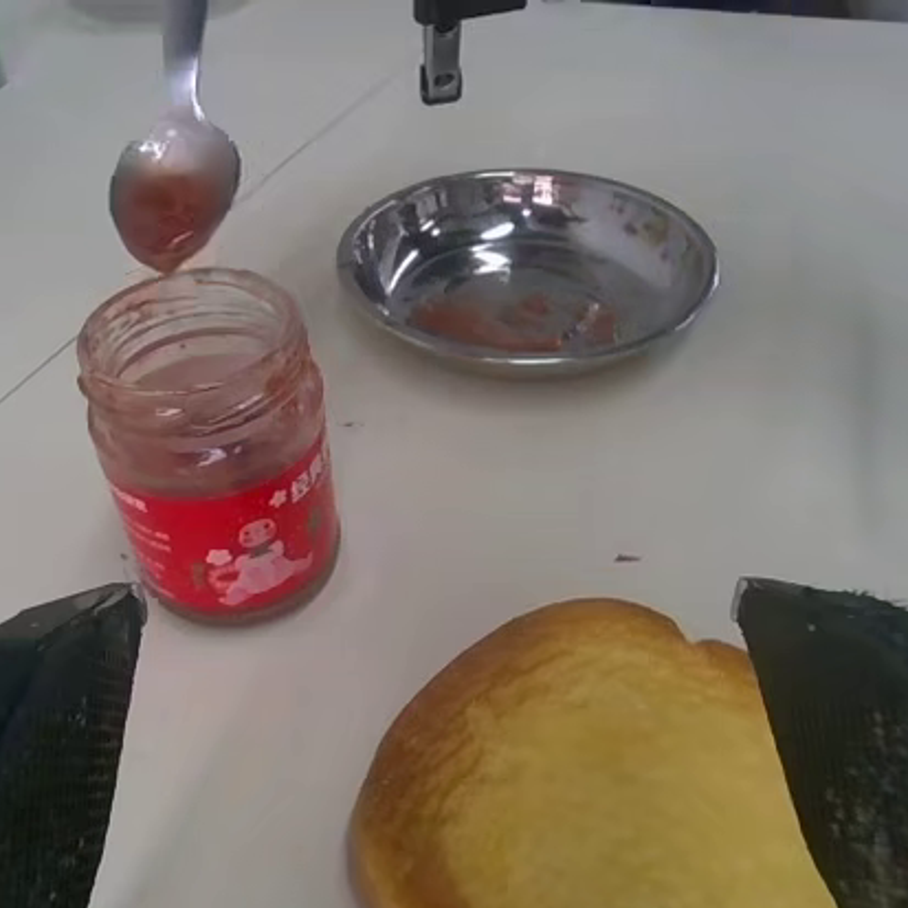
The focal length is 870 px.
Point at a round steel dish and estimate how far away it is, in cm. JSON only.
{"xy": [528, 264], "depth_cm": 35.6}
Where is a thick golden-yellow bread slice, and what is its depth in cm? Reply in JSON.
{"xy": [634, 847], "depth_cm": 17.1}
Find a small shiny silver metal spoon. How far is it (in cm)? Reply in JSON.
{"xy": [176, 168], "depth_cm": 18.7}
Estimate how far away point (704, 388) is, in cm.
29.9
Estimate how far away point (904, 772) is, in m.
0.070
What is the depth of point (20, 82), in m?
0.565
